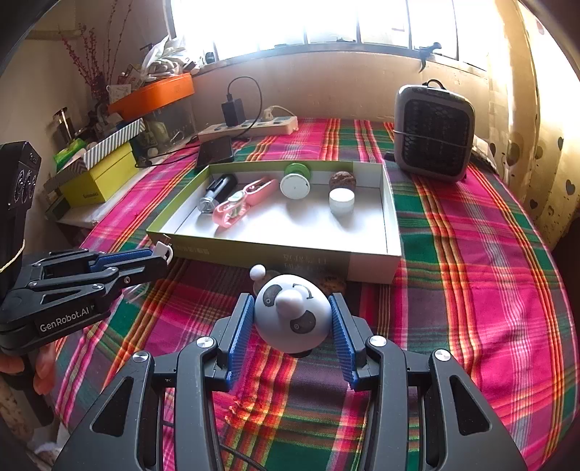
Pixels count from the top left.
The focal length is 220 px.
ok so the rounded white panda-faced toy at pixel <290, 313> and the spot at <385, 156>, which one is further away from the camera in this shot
spot at <385, 156>
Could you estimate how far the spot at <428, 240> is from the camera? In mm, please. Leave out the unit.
191
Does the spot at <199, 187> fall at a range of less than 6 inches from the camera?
No
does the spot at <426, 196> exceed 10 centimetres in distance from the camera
Yes
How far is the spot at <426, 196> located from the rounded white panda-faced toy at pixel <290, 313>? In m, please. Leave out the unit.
0.241
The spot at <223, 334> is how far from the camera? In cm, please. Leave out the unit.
8.4
